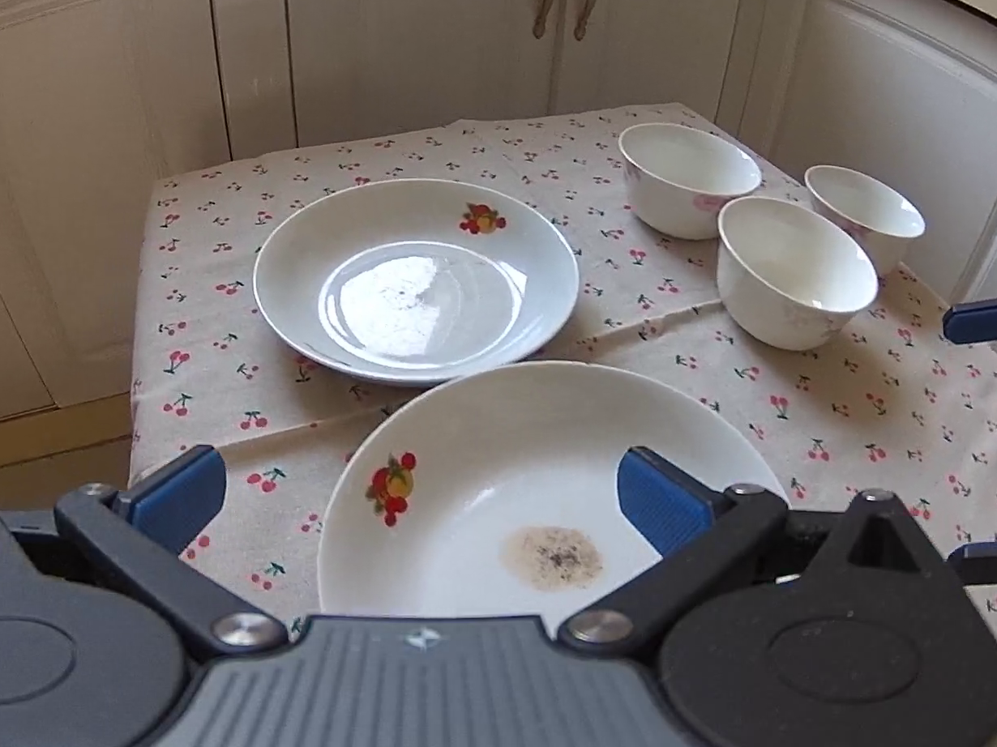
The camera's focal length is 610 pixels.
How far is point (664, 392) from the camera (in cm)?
24.6
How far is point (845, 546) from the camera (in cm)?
7.1
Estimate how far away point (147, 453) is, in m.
0.27
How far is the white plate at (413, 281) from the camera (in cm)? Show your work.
Physical size: about 17.7 cm
Edges: (254, 282), (578, 282)
Size in the image = 578 - 254 = 324 px
Depth = focal length * physical size / size in the image = 610 * 17.7 / 324 = 33.3 cm
